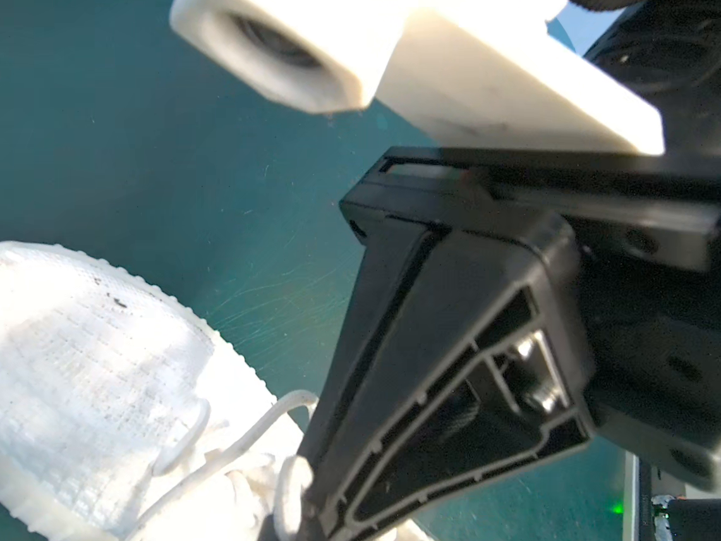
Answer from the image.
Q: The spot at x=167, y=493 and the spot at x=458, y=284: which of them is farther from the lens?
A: Of the spot at x=167, y=493 and the spot at x=458, y=284, the more distant from the viewpoint is the spot at x=167, y=493.
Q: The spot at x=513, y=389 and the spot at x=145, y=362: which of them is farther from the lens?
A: Of the spot at x=513, y=389 and the spot at x=145, y=362, the more distant from the viewpoint is the spot at x=145, y=362.
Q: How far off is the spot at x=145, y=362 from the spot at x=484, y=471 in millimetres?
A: The spot at x=484, y=471 and the spot at x=145, y=362 are 108 mm apart.
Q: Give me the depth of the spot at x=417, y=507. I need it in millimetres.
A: The spot at x=417, y=507 is at a depth of 103 mm.
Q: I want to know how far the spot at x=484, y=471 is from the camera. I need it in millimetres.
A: The distance from the camera to the spot at x=484, y=471 is 103 mm.
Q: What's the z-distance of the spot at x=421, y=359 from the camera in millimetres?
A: Looking through the camera, the spot at x=421, y=359 is about 89 mm away.
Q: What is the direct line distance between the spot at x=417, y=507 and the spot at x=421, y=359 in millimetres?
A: The direct distance between the spot at x=417, y=507 and the spot at x=421, y=359 works out to 38 mm.
